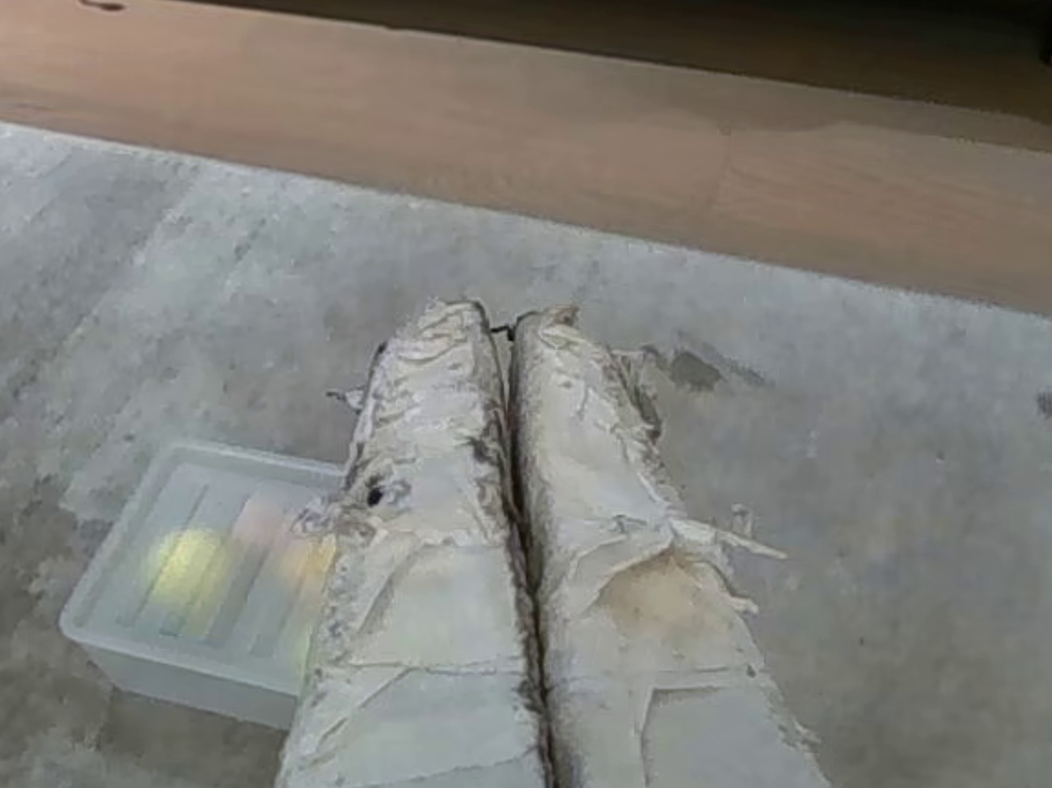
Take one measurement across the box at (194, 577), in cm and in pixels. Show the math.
Physical size ≈ 18.8 cm
Edge pixels: (169, 702), (222, 443)
Size in the image = √((222 − 169)² + (702 − 443)²) = 264 px
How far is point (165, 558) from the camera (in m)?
0.812
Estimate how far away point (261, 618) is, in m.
0.790
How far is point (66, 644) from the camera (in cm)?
85.6
